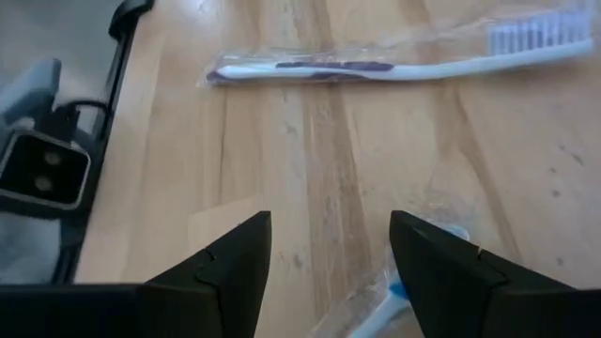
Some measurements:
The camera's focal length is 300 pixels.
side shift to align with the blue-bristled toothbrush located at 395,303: 2.0 cm to the right
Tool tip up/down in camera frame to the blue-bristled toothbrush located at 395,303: down
